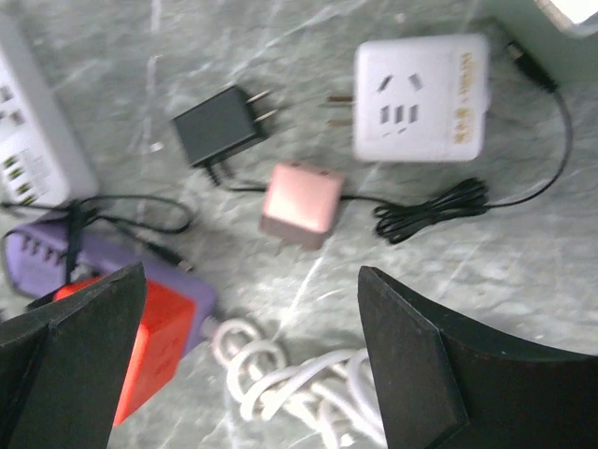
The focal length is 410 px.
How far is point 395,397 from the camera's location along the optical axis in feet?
0.352

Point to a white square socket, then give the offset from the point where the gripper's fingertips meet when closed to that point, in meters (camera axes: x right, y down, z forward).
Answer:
(421, 98), offset (0.073, -0.075, 0.040)

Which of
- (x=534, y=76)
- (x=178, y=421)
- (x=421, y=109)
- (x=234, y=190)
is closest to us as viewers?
(x=421, y=109)

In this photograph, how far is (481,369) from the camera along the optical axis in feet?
0.216

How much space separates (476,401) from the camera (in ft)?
0.221

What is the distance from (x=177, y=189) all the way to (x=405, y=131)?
0.538 feet

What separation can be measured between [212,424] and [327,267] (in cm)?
15.4

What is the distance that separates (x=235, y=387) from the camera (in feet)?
0.818

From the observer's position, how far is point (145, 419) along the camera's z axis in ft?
1.041

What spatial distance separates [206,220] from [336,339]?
0.396 ft

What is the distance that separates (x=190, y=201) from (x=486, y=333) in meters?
0.231

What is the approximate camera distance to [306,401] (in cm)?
24.4

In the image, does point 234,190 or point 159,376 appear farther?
point 234,190

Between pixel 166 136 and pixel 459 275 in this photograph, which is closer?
pixel 459 275

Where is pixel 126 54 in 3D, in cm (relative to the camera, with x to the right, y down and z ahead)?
(-12.3, -12.0, 27.7)

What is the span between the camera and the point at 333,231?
0.867 feet

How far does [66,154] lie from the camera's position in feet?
0.916

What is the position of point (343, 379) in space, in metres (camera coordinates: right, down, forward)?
(0.027, 0.097, 0.256)

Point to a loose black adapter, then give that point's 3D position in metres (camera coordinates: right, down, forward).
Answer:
(220, 126), at (-0.048, -0.059, 0.243)
